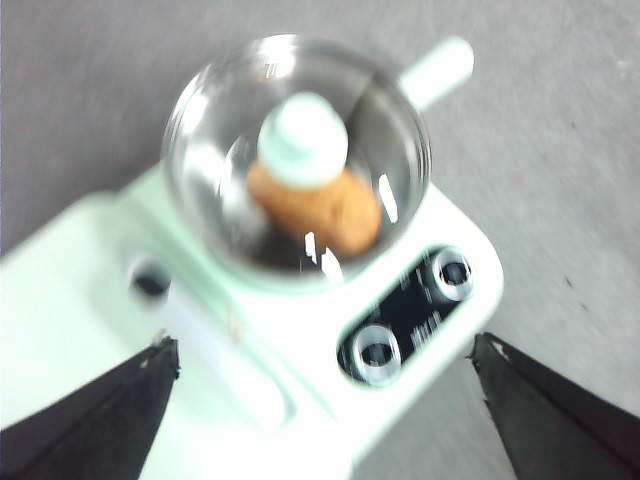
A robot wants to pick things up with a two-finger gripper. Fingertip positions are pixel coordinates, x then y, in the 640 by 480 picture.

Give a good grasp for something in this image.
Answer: [[185, 369], [245, 313]]

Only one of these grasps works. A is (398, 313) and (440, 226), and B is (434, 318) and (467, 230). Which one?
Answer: B

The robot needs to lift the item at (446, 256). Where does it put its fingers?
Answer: [[442, 232], [451, 314]]

